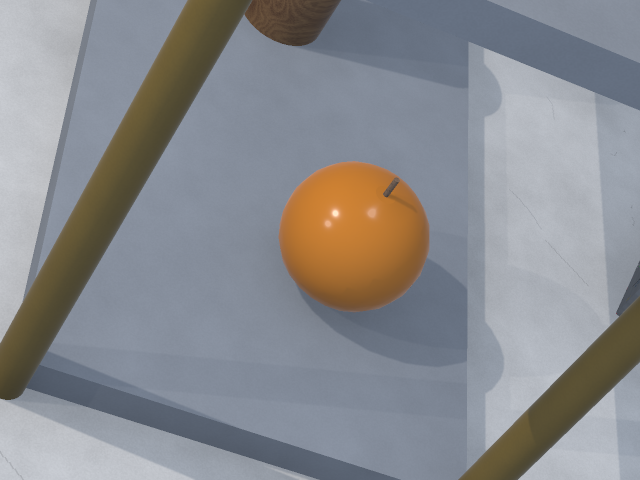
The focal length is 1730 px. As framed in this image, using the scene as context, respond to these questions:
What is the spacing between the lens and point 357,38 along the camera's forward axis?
0.85 m

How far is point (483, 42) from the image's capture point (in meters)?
0.52

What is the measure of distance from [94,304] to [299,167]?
13.9 centimetres

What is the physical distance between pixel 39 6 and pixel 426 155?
0.19 m

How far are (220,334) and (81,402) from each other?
6.5cm

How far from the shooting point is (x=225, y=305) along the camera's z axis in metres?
0.71

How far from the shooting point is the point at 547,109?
912mm

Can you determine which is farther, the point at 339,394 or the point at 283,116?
the point at 283,116

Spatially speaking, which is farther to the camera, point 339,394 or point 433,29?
point 433,29

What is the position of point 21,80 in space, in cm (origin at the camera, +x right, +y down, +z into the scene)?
(-13.1, -7.0, 76.0)

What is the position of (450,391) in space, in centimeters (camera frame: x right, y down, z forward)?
(5.6, 6.5, 73.7)

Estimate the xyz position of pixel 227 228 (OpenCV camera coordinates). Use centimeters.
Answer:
(-3.9, -0.5, 73.7)

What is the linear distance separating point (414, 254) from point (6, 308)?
16.5 centimetres

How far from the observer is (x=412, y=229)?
0.70 m

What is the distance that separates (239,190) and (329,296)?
0.07 meters

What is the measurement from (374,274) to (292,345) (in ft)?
0.15

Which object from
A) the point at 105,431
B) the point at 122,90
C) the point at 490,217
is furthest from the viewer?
the point at 490,217

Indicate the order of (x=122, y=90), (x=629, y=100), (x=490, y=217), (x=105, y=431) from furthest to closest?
(x=490, y=217), (x=122, y=90), (x=105, y=431), (x=629, y=100)

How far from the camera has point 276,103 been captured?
79.7 centimetres

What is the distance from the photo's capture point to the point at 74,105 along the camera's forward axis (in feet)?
2.43

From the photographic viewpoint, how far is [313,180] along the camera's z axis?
2.336 ft

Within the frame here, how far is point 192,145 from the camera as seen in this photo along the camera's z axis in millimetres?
757
